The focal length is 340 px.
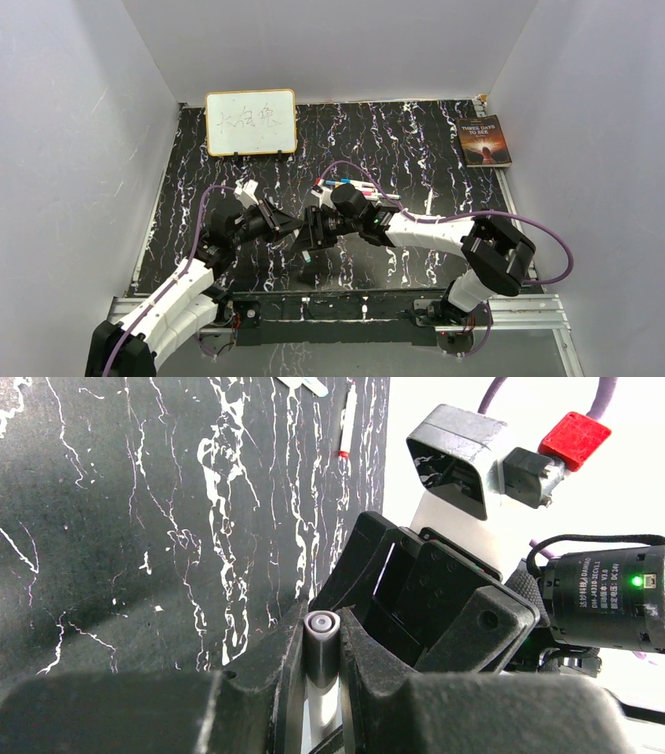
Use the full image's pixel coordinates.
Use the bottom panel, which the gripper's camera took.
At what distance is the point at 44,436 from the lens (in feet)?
0.541

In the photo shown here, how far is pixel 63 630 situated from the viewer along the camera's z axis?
18.5cm

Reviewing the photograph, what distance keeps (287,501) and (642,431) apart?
65.0 cm

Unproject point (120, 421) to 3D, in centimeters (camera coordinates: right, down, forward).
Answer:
(-12.1, -8.7, 19.8)

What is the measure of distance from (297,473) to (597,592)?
306 millimetres

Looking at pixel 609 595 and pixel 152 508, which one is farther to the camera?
pixel 152 508

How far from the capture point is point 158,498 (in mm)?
228

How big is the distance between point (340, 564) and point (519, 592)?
0.295ft

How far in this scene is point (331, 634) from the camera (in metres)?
0.111

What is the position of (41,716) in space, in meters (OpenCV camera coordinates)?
(-0.026, 0.014, 0.031)

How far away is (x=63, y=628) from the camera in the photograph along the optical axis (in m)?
0.184

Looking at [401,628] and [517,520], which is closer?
[517,520]

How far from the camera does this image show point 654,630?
0.161 metres

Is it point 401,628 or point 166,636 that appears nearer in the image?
point 401,628

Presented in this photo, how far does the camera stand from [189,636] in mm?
272

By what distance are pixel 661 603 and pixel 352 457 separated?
450 mm

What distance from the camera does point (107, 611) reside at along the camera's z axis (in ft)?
0.677
